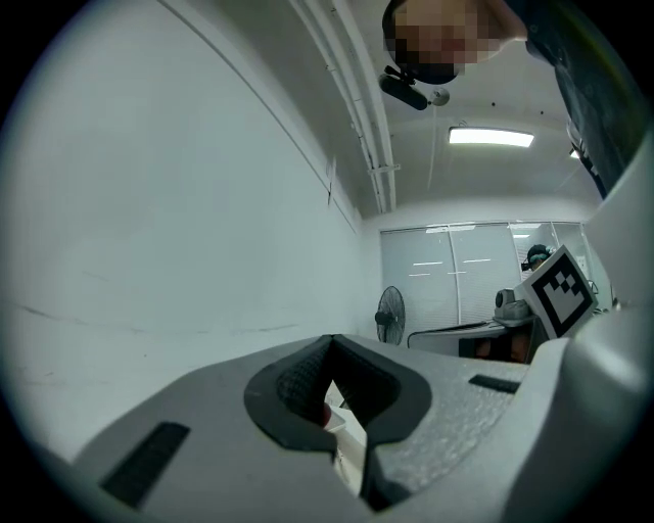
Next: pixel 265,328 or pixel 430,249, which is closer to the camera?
pixel 265,328

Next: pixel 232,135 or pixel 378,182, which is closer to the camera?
pixel 232,135

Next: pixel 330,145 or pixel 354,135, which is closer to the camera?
pixel 330,145

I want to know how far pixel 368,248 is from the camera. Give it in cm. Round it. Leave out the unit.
242

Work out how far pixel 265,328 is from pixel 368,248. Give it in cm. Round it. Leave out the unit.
208

